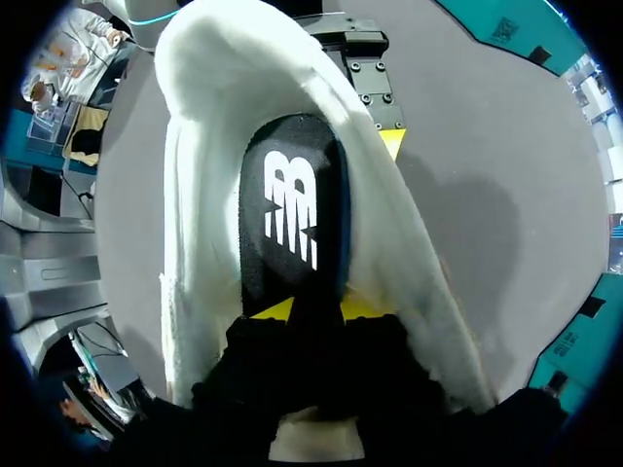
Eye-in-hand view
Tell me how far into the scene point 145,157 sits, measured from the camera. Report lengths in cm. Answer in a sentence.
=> From where the picture was taken, point 145,157 is about 17.1 cm away.
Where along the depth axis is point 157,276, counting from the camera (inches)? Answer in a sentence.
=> The z-distance from the camera to point 157,276 is 6.5 in.
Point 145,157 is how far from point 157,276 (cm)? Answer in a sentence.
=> Measured in 3D, the distance from point 157,276 to point 145,157 is 13.7 cm.
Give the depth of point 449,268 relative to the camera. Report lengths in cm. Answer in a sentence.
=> Point 449,268 sits 12.3 cm from the camera.
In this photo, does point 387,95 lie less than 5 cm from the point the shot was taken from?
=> No.
